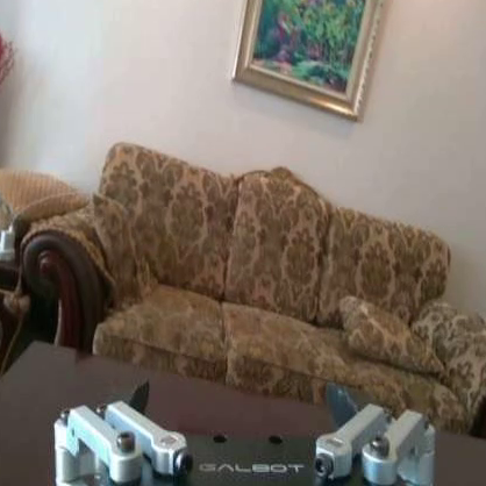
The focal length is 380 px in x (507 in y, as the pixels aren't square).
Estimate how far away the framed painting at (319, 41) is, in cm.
226.6
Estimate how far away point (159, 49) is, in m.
2.213
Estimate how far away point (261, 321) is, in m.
1.832
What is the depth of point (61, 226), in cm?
150.5
